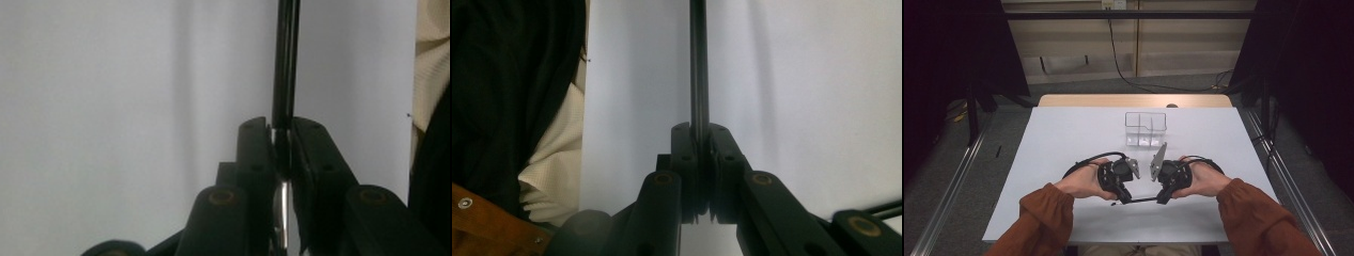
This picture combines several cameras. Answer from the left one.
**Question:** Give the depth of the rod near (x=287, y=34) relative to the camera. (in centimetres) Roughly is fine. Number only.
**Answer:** 10

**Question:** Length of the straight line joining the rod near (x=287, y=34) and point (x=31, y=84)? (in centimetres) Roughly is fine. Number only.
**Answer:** 12

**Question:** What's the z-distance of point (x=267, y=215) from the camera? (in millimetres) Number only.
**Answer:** 79

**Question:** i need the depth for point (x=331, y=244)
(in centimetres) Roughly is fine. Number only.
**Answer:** 8

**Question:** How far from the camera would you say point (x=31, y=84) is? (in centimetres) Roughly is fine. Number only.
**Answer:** 15

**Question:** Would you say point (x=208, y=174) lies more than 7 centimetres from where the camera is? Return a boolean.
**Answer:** true

